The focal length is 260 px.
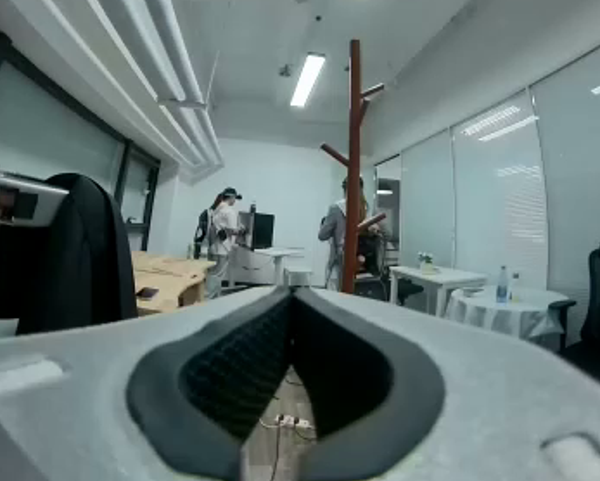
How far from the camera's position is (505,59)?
1767mm

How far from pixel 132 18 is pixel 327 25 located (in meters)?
2.38

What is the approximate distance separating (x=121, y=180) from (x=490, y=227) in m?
3.69

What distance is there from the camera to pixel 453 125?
2.65 meters

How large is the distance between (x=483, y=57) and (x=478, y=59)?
79 millimetres

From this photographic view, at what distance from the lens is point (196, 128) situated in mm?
2432

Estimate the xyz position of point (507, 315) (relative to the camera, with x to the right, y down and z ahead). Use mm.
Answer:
(1191, 506, 1352)

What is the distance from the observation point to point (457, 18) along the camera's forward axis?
210.6 centimetres

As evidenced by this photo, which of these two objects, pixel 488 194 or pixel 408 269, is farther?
pixel 408 269

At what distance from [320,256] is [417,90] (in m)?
3.18

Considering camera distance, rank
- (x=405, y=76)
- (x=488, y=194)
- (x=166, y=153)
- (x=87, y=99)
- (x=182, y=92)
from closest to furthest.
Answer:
1. (x=87, y=99)
2. (x=182, y=92)
3. (x=488, y=194)
4. (x=166, y=153)
5. (x=405, y=76)

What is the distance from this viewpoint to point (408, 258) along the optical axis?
144.73 inches

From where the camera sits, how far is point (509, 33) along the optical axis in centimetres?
162.7

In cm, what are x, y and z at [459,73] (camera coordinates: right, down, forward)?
(196.9, -186.1, 240.7)

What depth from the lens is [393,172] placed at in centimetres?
419.9

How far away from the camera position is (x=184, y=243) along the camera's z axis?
4.20 m

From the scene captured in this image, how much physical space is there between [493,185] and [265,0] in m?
2.97

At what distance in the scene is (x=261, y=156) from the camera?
4.44m

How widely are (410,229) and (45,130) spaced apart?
4.13 m

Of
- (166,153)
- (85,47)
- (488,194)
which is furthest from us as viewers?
(166,153)

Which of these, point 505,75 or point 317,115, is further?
point 317,115

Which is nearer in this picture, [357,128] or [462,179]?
[357,128]

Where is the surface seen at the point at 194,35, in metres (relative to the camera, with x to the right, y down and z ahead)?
(-1.314, -2.422, 2.354)
